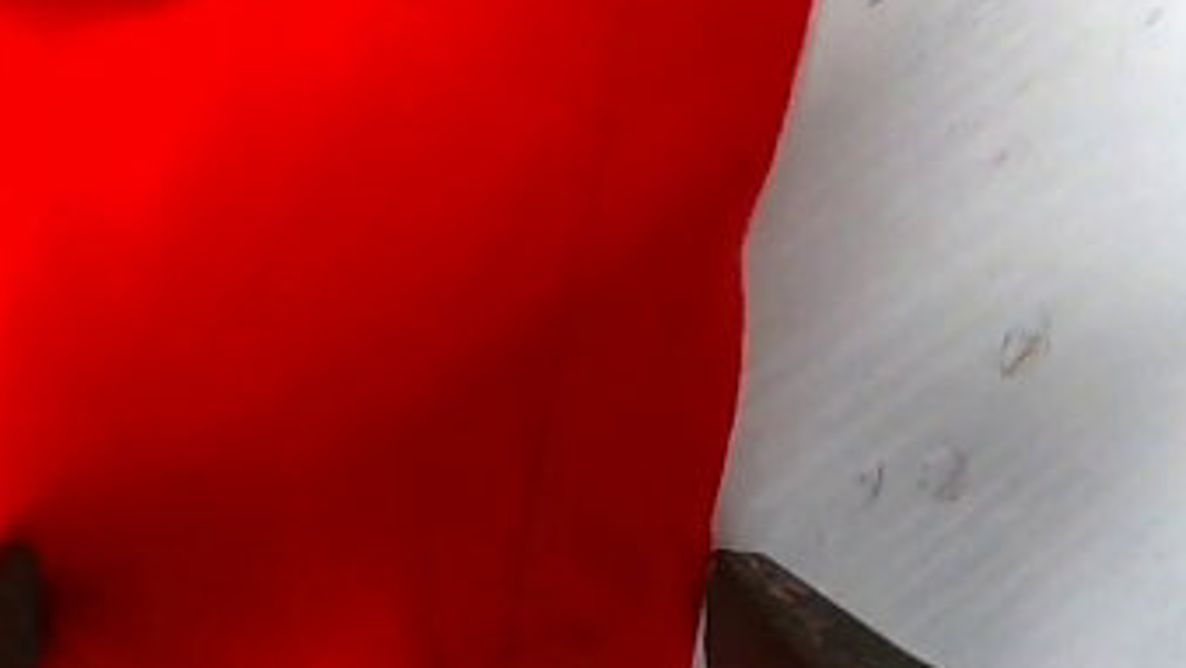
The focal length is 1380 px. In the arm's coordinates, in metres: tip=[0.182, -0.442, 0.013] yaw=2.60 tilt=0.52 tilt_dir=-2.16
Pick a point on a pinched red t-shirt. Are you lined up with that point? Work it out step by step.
Pinched red t-shirt: pixel (127, 71)
Where the gripper would land: (365, 580)
Offset right in the picture ≈ -0.022 m
Offset up in the picture ≈ 0.053 m
Picture right, in the arm's axes = (cos(yaw), sin(yaw)) = (cos(2.60), sin(2.60)) = (-0.857, 0.516)
Picture up, in the arm's axes = (-sin(yaw), cos(yaw)) = (-0.516, -0.857)
Move = offset right × picture right + offset up × picture up = -0.022 × (-0.857, 0.516) + 0.053 × (-0.516, -0.857) = (-0.008, -0.057) m
Target = tip + move = (0.182, -0.442) + (-0.008, -0.057) = (0.174, -0.499) m
Length of the move = √((-0.008)² + (-0.057)²) = 0.058 m
Lined up (within 0.02 m)? 0.058 ≥ 0.02, so no
